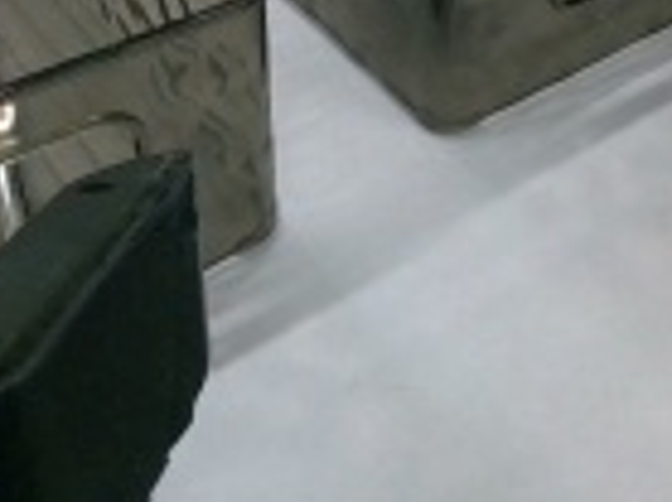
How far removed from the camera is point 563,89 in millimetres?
301

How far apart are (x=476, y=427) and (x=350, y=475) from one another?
2.9cm

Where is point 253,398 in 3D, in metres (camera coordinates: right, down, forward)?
(-0.017, 0.032, 0.239)

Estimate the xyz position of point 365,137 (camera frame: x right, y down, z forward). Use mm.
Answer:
(9, -32, 291)

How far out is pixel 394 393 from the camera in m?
0.24

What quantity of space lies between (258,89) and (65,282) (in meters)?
0.15

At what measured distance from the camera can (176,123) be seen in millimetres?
219

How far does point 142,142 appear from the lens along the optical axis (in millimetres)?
219

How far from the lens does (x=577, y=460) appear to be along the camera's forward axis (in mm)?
225

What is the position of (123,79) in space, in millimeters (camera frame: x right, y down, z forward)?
(-39, -33, 203)

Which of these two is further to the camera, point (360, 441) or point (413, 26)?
point (413, 26)

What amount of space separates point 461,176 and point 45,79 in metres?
0.12

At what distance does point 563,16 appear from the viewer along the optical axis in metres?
0.28

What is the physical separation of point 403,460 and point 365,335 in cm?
3.4

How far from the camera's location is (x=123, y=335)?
0.08 meters

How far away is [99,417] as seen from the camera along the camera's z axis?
0.08 m

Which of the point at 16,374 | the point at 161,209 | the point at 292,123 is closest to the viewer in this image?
the point at 16,374

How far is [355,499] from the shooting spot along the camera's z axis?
222 mm

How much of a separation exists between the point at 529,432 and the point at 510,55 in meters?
0.10

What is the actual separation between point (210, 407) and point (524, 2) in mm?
127

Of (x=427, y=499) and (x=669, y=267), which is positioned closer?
(x=427, y=499)

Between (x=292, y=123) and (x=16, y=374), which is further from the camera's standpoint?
(x=292, y=123)

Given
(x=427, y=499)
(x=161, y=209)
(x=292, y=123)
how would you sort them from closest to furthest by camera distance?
(x=161, y=209), (x=427, y=499), (x=292, y=123)
